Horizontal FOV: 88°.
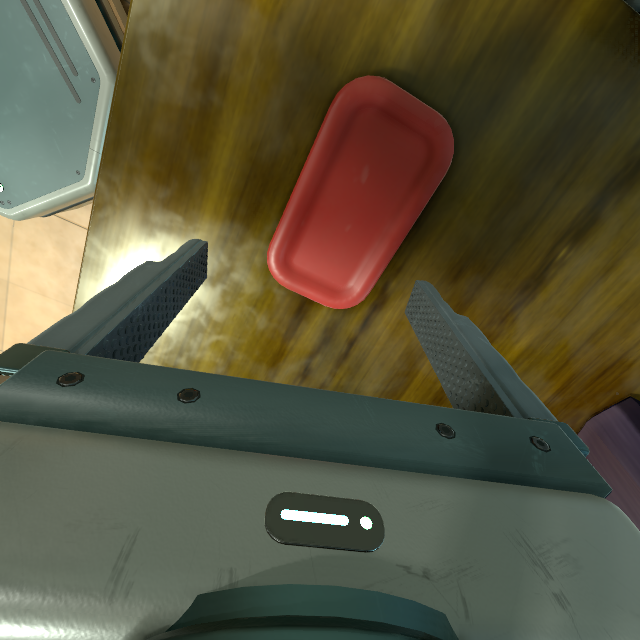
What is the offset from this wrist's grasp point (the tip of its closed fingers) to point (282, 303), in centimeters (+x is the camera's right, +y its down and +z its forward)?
(-3.1, 1.0, 11.0)

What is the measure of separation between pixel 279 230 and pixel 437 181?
0.127 m

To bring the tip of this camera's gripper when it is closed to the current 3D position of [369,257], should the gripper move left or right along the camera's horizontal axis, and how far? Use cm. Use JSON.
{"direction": "right", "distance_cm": 4.8}

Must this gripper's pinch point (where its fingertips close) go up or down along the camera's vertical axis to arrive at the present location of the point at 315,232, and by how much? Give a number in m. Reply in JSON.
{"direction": "up", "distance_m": 0.046}

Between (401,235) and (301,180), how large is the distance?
0.297 ft

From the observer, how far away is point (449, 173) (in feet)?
0.875

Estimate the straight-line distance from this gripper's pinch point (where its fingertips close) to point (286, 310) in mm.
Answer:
118

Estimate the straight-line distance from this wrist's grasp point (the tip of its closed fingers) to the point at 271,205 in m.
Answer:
0.106

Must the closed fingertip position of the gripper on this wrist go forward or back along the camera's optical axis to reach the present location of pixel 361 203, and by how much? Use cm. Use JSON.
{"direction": "forward", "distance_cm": 5.2}

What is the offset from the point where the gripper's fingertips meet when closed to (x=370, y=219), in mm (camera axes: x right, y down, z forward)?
(46, -55, 58)

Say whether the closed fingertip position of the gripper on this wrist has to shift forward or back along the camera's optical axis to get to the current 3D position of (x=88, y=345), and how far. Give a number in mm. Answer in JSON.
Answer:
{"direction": "back", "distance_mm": 112}

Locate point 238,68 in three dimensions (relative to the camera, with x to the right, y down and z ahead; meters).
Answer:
(-0.058, -0.180, 0.235)

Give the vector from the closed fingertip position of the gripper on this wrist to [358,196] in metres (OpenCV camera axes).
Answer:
(0.035, -0.071, 0.050)

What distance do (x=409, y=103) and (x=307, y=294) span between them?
161 millimetres

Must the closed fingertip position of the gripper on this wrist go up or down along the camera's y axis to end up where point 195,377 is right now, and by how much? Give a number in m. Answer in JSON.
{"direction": "down", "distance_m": 0.039}

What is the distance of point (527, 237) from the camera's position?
291 mm

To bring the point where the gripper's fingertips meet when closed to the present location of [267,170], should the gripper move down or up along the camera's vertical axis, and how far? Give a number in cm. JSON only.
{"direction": "up", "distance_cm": 9.5}

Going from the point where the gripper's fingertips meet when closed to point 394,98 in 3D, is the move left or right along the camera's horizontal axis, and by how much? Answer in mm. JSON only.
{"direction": "right", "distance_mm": 55}

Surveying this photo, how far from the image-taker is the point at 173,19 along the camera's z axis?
0.222 meters

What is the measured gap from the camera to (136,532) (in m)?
0.046
